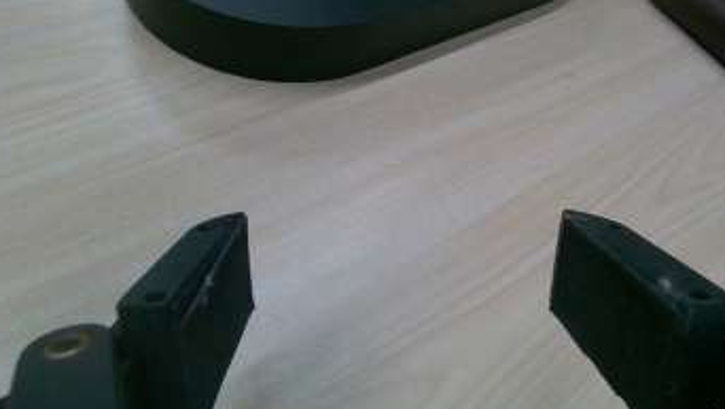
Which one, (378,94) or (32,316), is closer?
(32,316)

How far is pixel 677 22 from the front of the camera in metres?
0.301

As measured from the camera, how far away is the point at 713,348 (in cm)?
6.6

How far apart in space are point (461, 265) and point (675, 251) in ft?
0.327

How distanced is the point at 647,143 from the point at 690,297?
0.197m

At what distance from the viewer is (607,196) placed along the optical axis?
0.206 m

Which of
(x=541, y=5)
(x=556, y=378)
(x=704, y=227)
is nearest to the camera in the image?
(x=556, y=378)

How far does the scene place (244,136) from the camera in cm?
18.4

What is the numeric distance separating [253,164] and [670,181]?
194mm

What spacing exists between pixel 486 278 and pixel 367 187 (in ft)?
0.187

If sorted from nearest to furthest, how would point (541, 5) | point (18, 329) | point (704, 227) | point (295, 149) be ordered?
1. point (18, 329)
2. point (295, 149)
3. point (704, 227)
4. point (541, 5)

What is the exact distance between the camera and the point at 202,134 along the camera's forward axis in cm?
18.0

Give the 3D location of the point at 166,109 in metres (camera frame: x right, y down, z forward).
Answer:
(-0.078, -0.038, 0.183)

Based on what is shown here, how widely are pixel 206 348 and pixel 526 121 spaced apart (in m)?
0.192

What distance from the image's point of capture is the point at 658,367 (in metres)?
0.069

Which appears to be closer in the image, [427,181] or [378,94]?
[427,181]

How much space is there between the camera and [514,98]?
9.02 inches

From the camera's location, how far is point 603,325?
0.272 ft

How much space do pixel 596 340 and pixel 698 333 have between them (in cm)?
2.2

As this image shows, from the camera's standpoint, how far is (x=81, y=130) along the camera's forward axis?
0.559ft

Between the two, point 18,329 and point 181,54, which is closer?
point 18,329

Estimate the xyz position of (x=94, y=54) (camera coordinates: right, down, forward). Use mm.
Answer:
(-112, -63, 190)

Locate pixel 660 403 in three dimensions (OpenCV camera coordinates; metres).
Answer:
(0.045, 0.030, 0.070)
